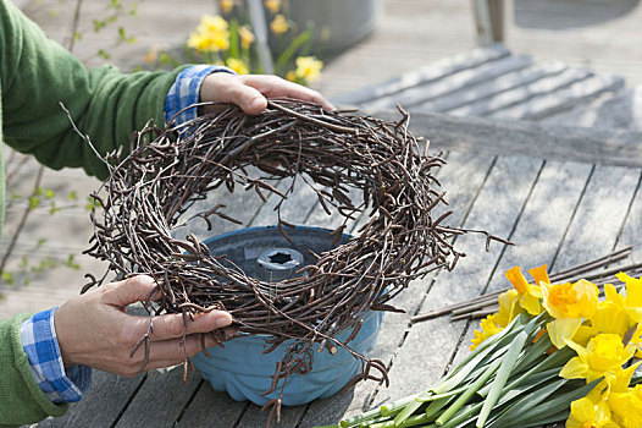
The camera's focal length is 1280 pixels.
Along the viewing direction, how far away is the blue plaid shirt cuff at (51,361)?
approx. 1.22 m
